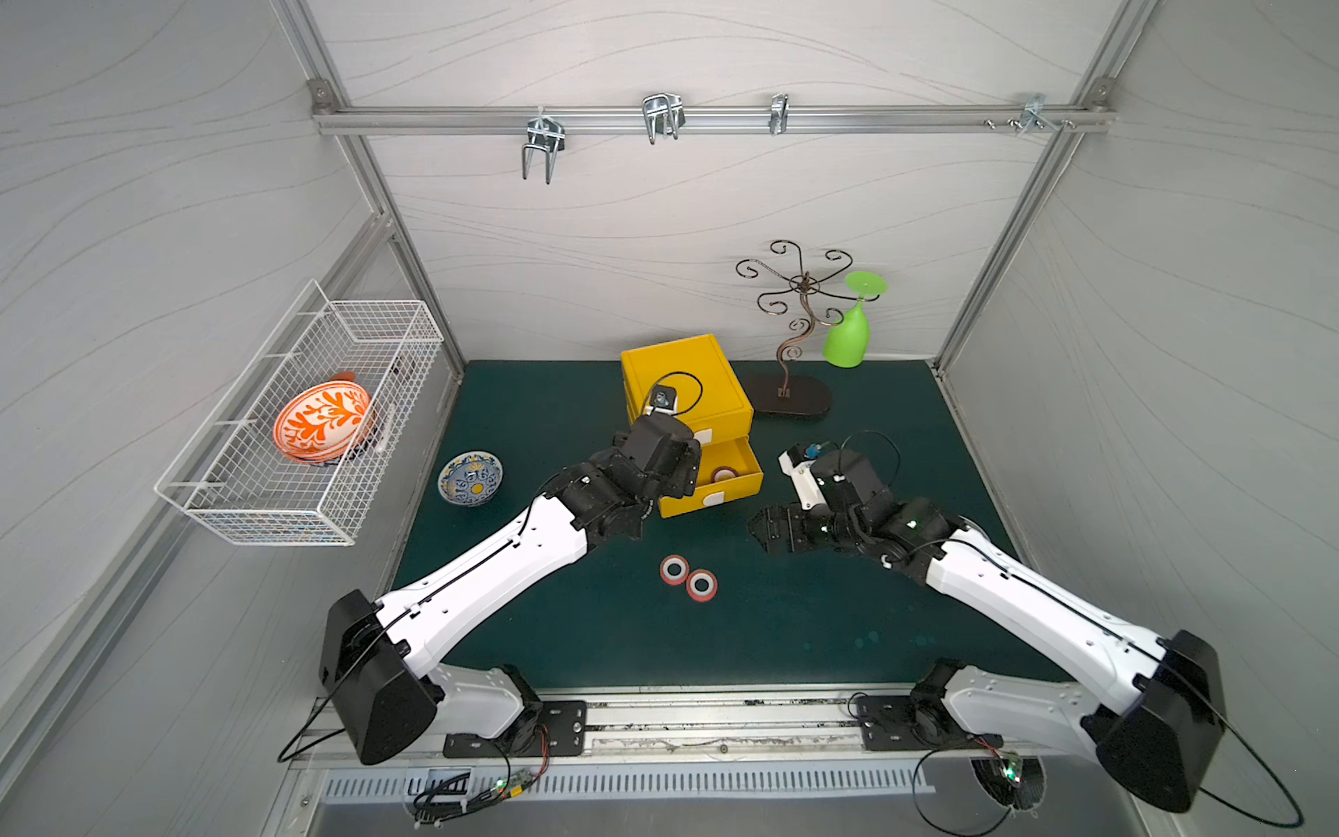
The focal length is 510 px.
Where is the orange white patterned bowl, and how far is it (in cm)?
(322, 422), 68.3 cm
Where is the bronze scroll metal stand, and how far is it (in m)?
(781, 393), 1.154 m
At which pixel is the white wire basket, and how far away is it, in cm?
(304, 442), 65.8 cm
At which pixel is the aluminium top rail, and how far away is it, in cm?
(1093, 121), 80.6 cm
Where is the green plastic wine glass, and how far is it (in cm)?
(845, 342), 97.5 cm
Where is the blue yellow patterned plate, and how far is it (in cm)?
(470, 479), 101.6 cm
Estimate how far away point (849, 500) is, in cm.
60.2
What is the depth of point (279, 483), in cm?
66.0
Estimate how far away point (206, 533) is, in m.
0.572
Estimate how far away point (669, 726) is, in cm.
76.3
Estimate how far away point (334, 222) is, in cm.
84.4
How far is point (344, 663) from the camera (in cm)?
41.6
